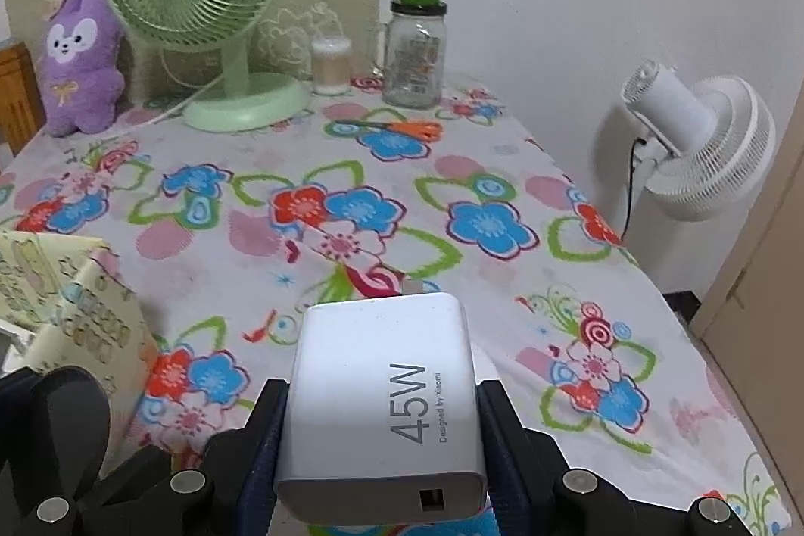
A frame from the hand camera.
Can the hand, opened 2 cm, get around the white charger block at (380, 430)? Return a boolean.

False

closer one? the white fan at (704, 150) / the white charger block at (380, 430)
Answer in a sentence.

Of the white fan at (704, 150) and the white charger block at (380, 430), the lower depth value goes to the white charger block.

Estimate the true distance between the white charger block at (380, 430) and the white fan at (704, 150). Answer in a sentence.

From the white charger block at (380, 430) to the white fan at (704, 150) it is 0.763 m.

